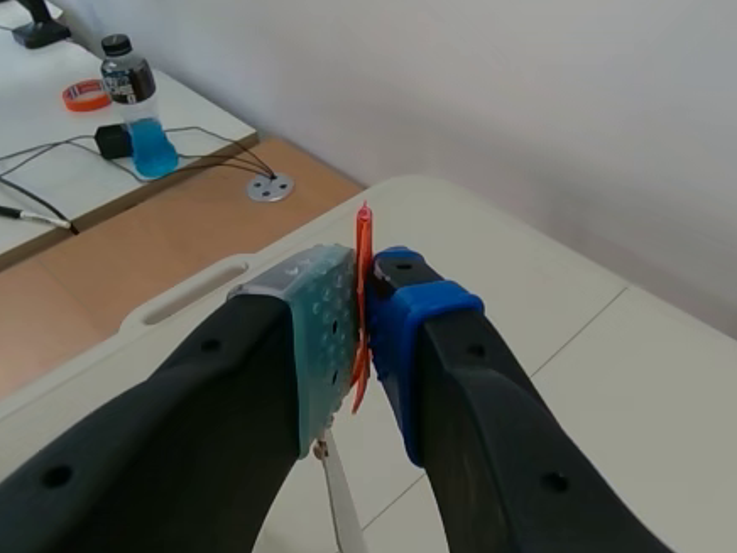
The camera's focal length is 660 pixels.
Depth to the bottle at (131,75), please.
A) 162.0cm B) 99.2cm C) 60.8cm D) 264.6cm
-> B)
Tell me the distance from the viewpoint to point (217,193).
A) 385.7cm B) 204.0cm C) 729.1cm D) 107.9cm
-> D)
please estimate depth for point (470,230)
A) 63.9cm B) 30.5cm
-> A)
